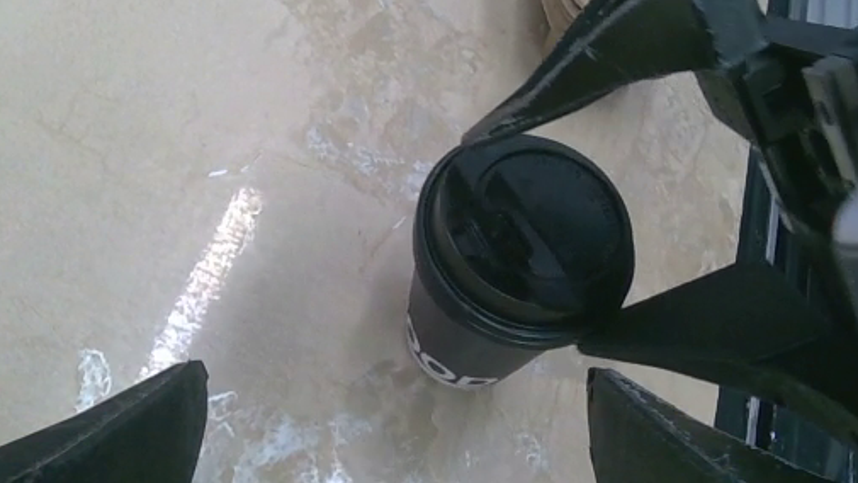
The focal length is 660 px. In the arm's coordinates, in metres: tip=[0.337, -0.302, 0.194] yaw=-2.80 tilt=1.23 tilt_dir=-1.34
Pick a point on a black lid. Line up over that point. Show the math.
Black lid: at (530, 221)
Spot straight below the gripper: (291, 459)
Error right in the image ≈ 0.066 m
Error up in the image ≈ 0.074 m
Image right, in the arm's axes = (cos(yaw), sin(yaw)) = (cos(-2.80), sin(-2.80)) = (-0.942, -0.335)
Image up, in the arm's axes = (-sin(yaw), cos(yaw)) = (0.335, -0.942)
Move = error right × image right + error up × image up = 0.066 × (-0.942, -0.335) + 0.074 × (0.335, -0.942) = (-0.037, -0.092) m
Goal = tip + move = (0.337, -0.302) + (-0.037, -0.092) = (0.300, -0.394) m
Length of the move = √((-0.037)² + (-0.092)²) = 0.099 m
Lined up already (within 0.02 m)? 0.099 ≥ 0.02, so no
